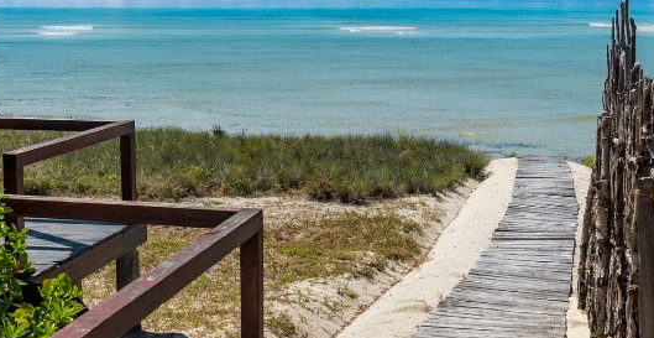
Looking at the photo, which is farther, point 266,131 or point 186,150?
point 266,131

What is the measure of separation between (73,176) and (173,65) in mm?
54526

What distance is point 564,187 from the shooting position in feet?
46.2

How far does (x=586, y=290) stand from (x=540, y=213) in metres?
3.58

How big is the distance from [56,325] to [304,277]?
6.58 metres

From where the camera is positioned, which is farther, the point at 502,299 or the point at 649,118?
the point at 502,299

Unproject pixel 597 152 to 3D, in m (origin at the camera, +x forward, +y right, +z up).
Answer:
(7.88, 2.04, 0.12)

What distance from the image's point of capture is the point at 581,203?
1342 cm

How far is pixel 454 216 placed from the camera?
1379cm

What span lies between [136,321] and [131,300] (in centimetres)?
7

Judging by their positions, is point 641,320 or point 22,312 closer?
point 22,312

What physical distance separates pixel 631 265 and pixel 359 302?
4137 millimetres

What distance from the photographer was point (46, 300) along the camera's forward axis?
3.23m

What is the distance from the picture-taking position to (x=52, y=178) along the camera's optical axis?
14108mm

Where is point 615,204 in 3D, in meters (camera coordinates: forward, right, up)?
(6.70, 1.85, -0.23)

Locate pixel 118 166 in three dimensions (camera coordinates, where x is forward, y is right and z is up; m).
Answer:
(15.32, -3.16, 0.04)

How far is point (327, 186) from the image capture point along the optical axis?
1398 centimetres

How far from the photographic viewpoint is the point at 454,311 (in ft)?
25.8

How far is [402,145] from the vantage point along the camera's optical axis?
741 inches

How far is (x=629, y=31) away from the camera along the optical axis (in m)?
6.99

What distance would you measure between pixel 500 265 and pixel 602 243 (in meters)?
2.21

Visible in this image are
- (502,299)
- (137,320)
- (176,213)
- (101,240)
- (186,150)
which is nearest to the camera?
(137,320)

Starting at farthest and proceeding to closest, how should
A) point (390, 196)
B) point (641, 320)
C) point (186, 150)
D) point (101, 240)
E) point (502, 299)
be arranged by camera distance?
point (186, 150) > point (390, 196) > point (502, 299) > point (101, 240) > point (641, 320)
